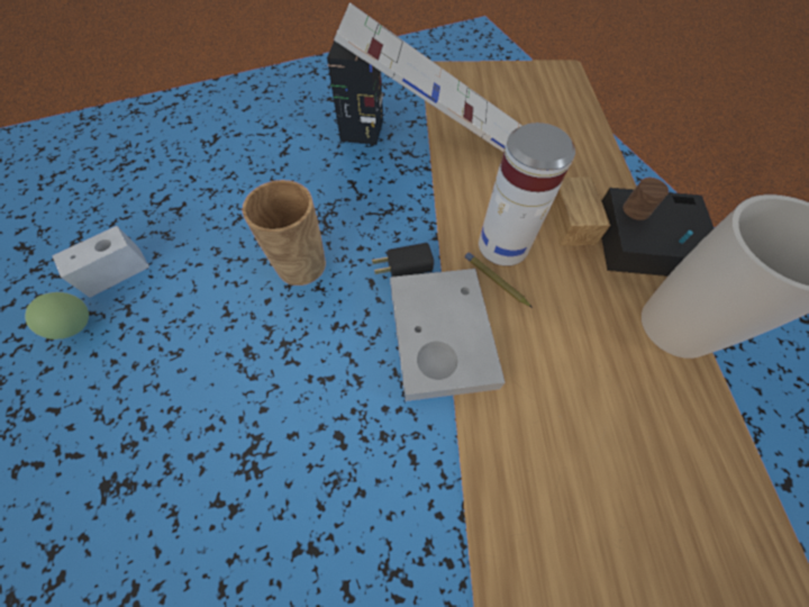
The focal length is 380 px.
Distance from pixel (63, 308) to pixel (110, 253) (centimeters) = 6.2
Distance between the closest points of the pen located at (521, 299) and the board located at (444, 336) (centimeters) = 1.3
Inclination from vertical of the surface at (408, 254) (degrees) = 90
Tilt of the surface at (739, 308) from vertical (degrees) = 2
